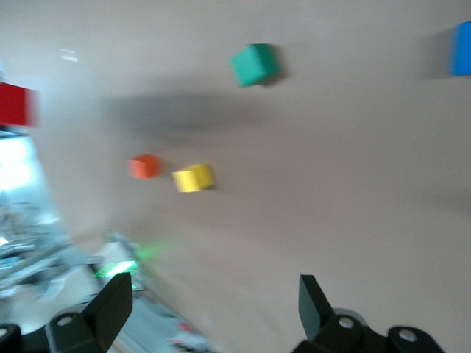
Which side of the block at pixel 254,65 is the blue cube at pixel 460,51 on in the image, left or right?
(a) right (b) left
(a) right
For a robot that picked up the orange cube at pixel 144,165, which way would it carry it to reach the block at pixel 254,65, left or right in the frame?
(a) left (b) right
(b) right
For moving the block at pixel 254,65 to the orange cube at pixel 144,165, state the direction in the image: up or down.
(a) down (b) up
(a) down
